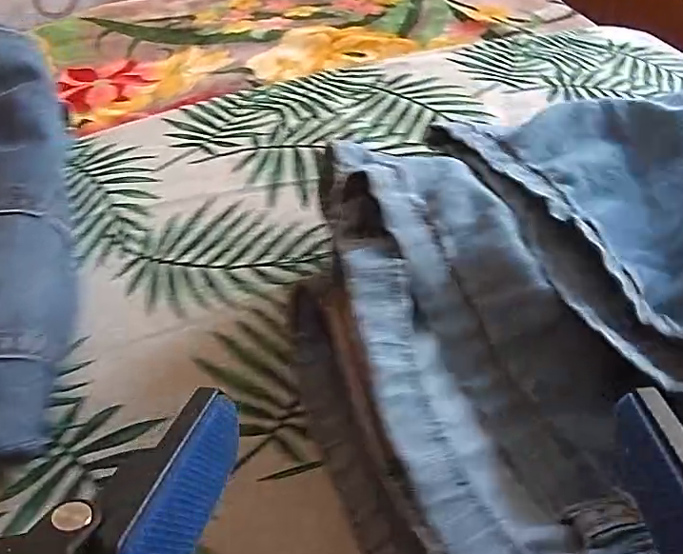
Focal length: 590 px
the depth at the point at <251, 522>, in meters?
The depth is 0.180 meters.

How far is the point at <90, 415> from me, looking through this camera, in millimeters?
Approximately 210 millimeters.

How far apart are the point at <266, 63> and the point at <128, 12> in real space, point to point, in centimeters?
I get 41.4 centimeters.

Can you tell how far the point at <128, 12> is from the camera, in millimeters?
I'd say 1118 millimeters.

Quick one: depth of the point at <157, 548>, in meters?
Estimated at 0.077 meters.

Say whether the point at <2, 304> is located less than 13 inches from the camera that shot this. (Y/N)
Y.

